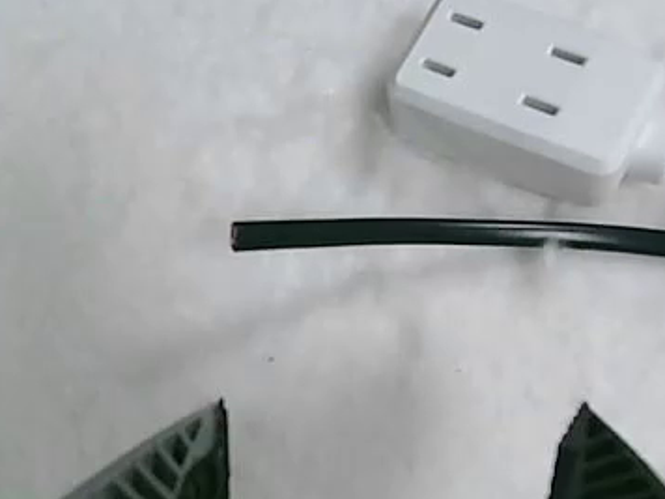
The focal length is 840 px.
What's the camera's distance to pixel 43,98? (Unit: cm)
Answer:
20.6 centimeters
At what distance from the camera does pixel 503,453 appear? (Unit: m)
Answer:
0.159 meters
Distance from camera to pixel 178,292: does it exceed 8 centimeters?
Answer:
Yes
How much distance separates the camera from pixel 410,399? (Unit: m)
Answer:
0.165 meters
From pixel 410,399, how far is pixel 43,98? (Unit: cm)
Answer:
11.6 centimeters
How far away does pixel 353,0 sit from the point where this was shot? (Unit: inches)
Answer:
7.9 inches
